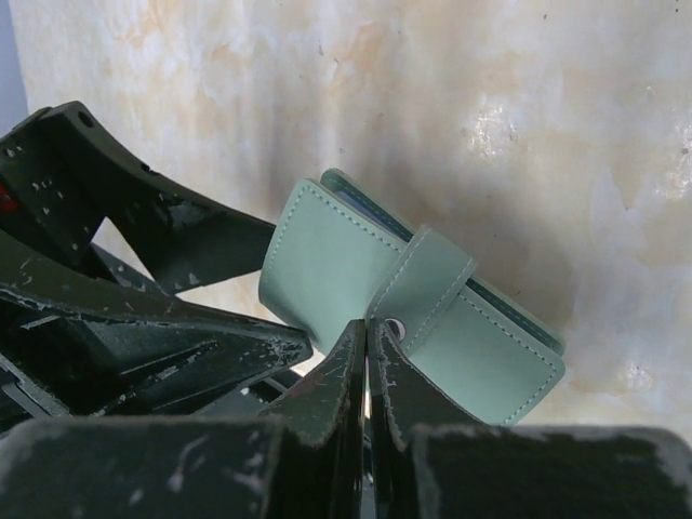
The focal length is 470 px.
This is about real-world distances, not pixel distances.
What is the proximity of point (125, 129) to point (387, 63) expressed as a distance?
0.280m

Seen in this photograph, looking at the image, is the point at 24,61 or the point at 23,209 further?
the point at 24,61

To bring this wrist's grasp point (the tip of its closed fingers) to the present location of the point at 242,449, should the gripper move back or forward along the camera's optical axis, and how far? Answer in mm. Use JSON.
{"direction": "back", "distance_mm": 116}

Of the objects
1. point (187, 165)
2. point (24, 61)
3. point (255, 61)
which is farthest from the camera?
point (24, 61)

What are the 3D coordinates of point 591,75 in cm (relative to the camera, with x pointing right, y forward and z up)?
(7.4, 13.5, 5.6)

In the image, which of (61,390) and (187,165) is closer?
(61,390)

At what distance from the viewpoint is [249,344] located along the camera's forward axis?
0.172m

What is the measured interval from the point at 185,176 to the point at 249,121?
0.091m

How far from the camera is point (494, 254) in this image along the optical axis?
17.1 centimetres

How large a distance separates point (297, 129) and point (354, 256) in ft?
0.354

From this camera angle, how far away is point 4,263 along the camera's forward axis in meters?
0.136

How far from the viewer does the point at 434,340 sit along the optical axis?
0.149 meters

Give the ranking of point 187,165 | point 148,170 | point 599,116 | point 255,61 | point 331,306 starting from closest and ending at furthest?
1. point 599,116
2. point 331,306
3. point 148,170
4. point 255,61
5. point 187,165

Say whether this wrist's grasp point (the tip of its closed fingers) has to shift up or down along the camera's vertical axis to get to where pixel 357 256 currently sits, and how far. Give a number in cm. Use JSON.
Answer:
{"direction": "up", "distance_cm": 2.2}

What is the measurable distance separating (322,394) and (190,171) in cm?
27.4

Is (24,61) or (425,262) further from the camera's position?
(24,61)

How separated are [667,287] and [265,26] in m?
0.215

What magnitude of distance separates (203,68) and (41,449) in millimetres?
293

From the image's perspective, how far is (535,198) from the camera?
6.13 inches

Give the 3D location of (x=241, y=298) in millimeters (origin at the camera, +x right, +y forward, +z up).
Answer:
(-68, 313, -26)

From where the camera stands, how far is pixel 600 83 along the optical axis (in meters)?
0.134

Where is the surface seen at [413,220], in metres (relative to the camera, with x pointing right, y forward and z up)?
(0.029, 0.196, 0.017)

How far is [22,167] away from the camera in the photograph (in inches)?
7.16

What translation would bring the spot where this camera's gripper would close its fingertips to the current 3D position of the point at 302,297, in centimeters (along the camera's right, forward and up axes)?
(-2.3, 2.4, 0.7)

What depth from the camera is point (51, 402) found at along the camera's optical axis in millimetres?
153

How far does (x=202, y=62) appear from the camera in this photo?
0.289 meters

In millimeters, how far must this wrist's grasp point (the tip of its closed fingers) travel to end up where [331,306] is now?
22
